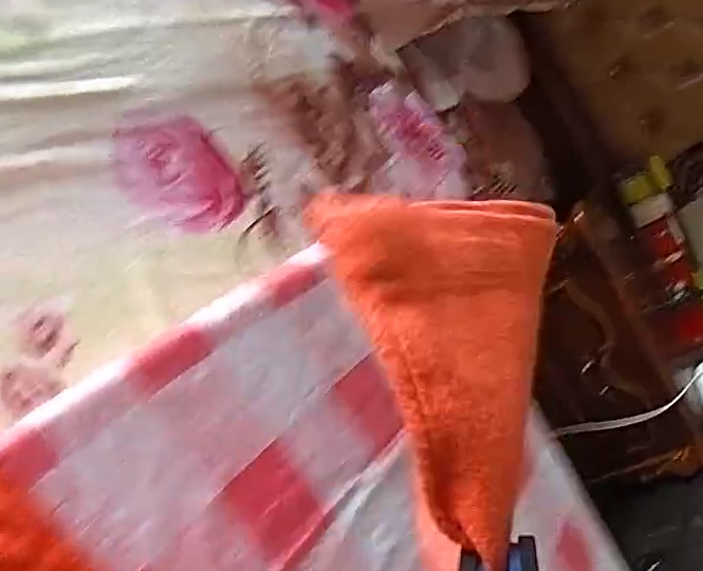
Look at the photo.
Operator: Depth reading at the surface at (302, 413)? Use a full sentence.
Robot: The surface at (302, 413) lies at roughly 15.0 inches from the camera.
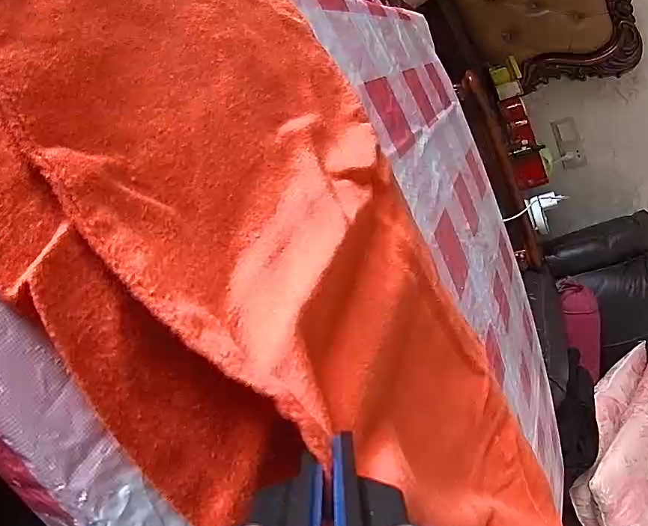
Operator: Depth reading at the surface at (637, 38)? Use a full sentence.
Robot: The surface at (637, 38) lies at roughly 43.0 inches from the camera.
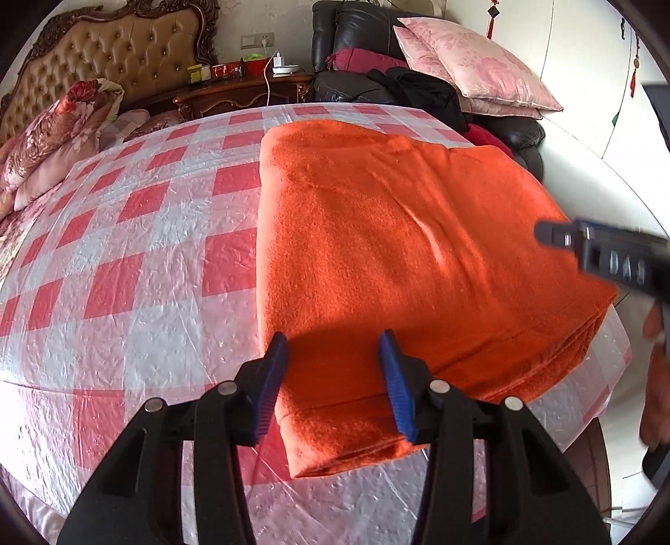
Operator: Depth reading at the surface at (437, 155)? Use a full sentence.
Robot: The surface at (437, 155) lies at roughly 8.4 inches from the camera.
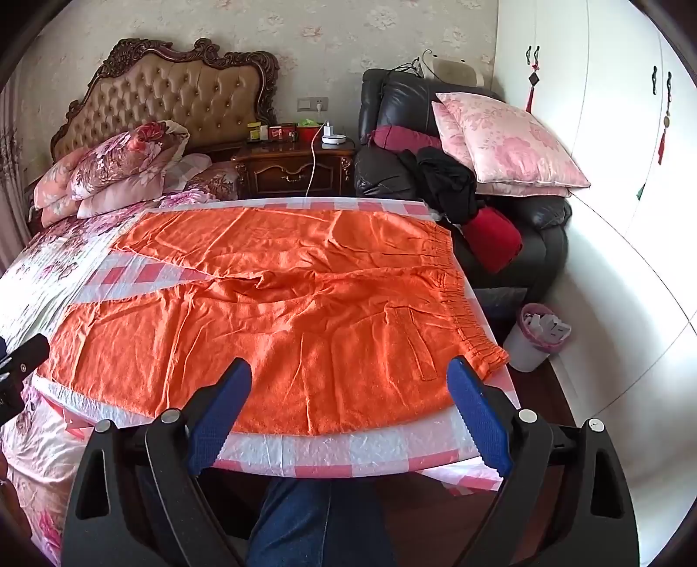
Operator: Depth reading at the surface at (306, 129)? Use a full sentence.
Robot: The surface at (306, 129) lies at roughly 46.7 inches from the camera.
